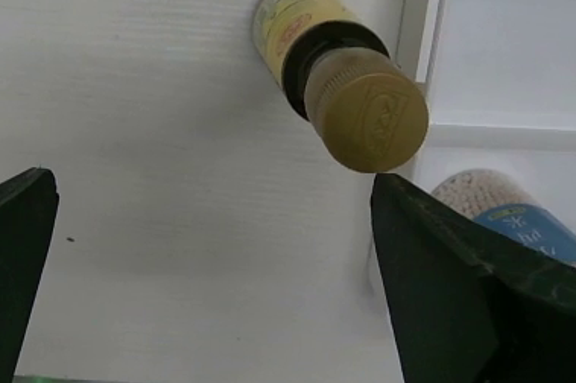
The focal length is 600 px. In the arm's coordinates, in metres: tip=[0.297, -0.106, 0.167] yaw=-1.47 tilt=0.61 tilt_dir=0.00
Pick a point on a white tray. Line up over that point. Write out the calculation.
White tray: at (566, 29)
Where the gripper would land: (201, 65)
Offset right in the picture ≈ 0.179 m
Offset up in the picture ≈ 0.019 m
Picture right, in the arm's axes = (cos(yaw), sin(yaw)) = (cos(-1.47), sin(-1.47)) = (0.101, -0.995)
Picture up, in the arm's axes = (-sin(yaw), cos(yaw)) = (0.995, 0.101)
Move = offset right * picture right + offset up * picture up = 0.179 * (0.101, -0.995) + 0.019 * (0.995, 0.101) = (0.037, -0.176) m
Target = tip + move = (0.297, -0.106) + (0.037, -0.176) = (0.334, -0.282) m
Distance to move = sqrt(0.037^2 + (-0.176)^2) = 0.180 m
Lined up already (within 0.02 m)? 0.180 >= 0.02, so no
